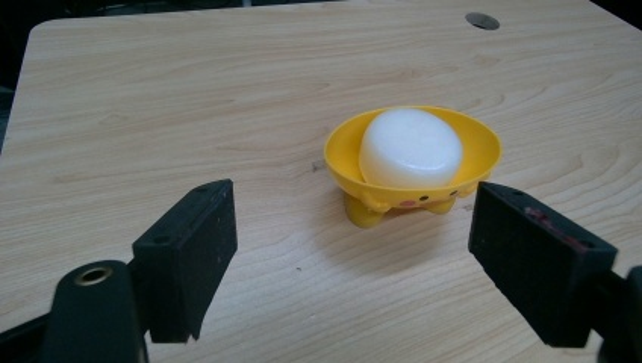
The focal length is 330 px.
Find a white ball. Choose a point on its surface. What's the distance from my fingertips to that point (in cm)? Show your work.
Where the fingertips would meet: pixel (349, 203), depth ≈ 11.4 cm
White ball: pixel (411, 144), depth ≈ 20.6 cm
Forward = object depth - fingertip depth = 20.6 - 11.4 = 9.2 cm
Right of the fingertips ≈ 4.7 cm
Down from the fingertips ≈ -3.1 cm
Distance = √(forward² + right² + down²) = √(9.2² + 4.7² + (-3.1)²) = 10.8 cm
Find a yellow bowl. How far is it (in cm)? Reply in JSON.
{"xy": [371, 200], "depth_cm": 20.5}
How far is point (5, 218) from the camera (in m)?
0.216
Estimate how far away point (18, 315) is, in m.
0.184
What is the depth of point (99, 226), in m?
0.221
